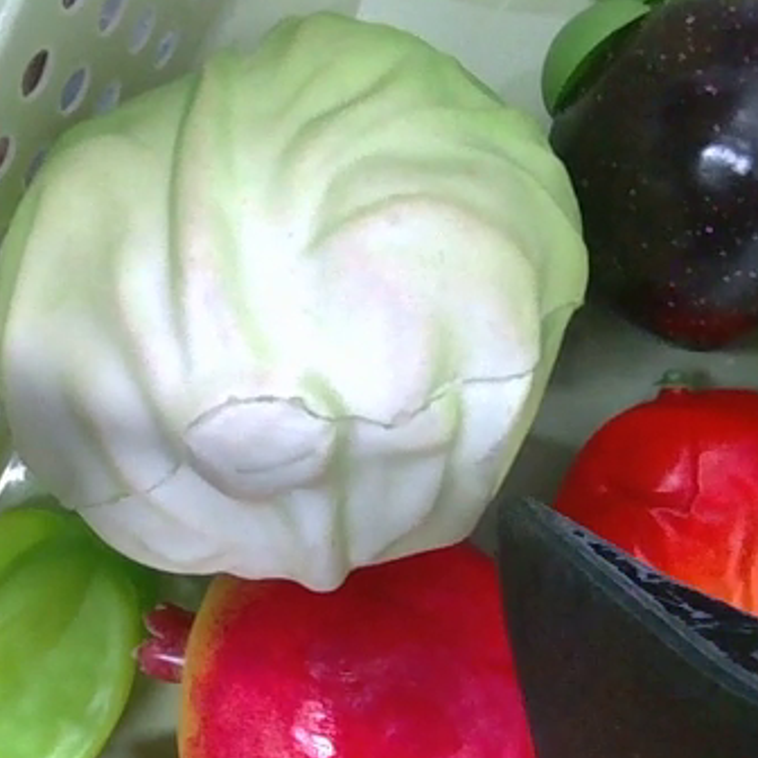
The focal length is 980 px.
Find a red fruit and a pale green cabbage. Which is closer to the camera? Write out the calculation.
Red fruit: pixel (357, 745), depth ≈ 16.3 cm
Pale green cabbage: pixel (292, 280), depth ≈ 12.0 cm
Depths: 12.0 < 16.3
Closer: pale green cabbage
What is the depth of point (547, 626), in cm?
12.4
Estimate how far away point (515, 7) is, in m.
0.199
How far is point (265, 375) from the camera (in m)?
0.121
